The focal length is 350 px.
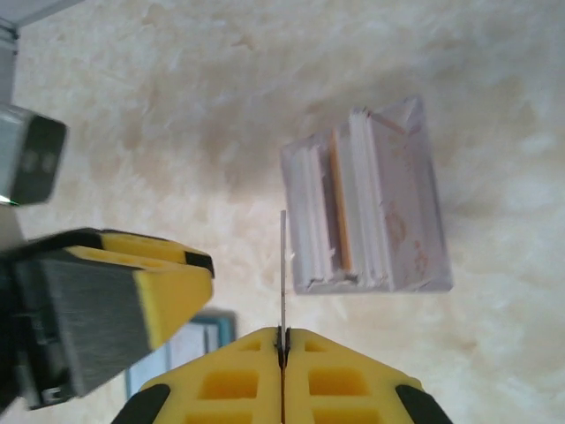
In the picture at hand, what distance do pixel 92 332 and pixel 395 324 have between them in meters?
0.19

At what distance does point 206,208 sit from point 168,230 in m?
0.06

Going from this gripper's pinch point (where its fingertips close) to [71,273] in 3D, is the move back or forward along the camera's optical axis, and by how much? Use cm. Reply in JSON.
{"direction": "forward", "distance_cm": 4.2}

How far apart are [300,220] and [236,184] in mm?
121

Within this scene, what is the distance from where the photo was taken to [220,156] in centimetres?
33.6

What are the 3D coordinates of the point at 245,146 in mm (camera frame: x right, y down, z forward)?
(-34, -64, 321)

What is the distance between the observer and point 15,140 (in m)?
0.14

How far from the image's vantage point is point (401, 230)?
0.18 meters

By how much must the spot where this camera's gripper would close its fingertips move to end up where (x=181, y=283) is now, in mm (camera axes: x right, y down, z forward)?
(-46, -5, 62)

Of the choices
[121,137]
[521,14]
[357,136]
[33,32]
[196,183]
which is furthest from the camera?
[33,32]

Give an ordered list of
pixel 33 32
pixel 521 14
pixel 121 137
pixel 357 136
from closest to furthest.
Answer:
1. pixel 357 136
2. pixel 521 14
3. pixel 121 137
4. pixel 33 32

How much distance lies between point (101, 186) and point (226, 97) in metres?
0.22

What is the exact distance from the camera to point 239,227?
31.9 cm

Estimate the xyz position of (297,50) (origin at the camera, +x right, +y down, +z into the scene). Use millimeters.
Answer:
(12, -142, 297)

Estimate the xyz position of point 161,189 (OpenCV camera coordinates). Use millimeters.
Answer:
(-131, -29, 377)

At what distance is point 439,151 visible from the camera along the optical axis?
0.764ft

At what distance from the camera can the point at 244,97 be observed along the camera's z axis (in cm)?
32.4

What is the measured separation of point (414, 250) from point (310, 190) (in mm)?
71

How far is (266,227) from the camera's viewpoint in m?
0.30

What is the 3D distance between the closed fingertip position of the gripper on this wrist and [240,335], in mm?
233

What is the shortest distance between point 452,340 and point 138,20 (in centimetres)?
47.1

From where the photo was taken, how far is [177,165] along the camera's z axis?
1.201 feet

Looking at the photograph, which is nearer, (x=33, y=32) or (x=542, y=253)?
(x=542, y=253)

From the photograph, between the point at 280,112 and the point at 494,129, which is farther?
the point at 280,112

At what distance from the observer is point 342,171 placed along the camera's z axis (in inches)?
7.72

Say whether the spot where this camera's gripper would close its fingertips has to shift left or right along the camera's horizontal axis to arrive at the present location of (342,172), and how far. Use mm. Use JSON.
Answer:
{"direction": "right", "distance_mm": 33}

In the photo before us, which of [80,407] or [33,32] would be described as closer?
[80,407]
